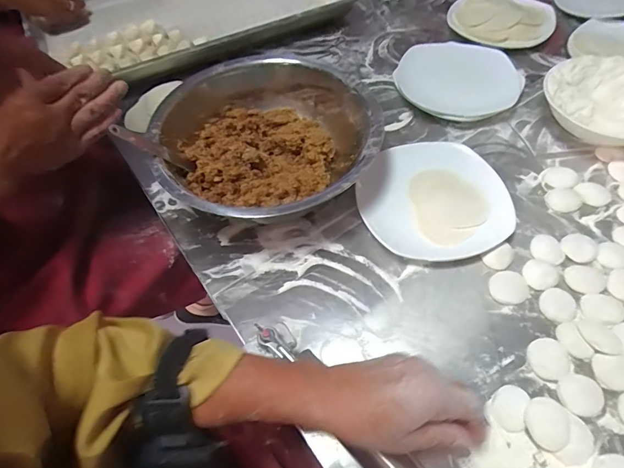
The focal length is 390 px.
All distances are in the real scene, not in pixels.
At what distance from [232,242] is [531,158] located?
41.8 cm

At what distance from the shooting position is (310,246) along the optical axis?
46.9cm

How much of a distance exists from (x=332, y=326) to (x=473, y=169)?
26.6cm

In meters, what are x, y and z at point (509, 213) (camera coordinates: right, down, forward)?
(0.234, -0.024, 0.458)

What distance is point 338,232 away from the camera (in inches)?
18.88

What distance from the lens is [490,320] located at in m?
0.41

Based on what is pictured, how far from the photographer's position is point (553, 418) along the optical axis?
0.34 metres

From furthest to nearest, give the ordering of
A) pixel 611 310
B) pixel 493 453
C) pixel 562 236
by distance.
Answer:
1. pixel 562 236
2. pixel 611 310
3. pixel 493 453

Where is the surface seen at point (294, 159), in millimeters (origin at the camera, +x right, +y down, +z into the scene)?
(-24, -100, 520)

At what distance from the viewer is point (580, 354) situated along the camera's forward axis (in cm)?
37.6

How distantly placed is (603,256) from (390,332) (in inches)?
10.13

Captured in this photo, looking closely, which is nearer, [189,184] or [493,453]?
[493,453]

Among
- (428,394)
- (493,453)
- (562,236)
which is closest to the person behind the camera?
(428,394)

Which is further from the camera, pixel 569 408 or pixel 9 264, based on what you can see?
pixel 9 264

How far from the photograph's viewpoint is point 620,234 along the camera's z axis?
450mm

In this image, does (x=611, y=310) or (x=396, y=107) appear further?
(x=396, y=107)

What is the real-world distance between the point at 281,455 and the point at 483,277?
0.973 feet

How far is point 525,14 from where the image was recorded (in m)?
0.69

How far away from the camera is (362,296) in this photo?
0.43 metres

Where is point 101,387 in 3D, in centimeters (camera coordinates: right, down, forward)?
(-13.4, 9.8, 24.6)

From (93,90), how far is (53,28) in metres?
0.51

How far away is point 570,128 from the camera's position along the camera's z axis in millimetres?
522

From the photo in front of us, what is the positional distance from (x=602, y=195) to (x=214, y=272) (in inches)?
19.19
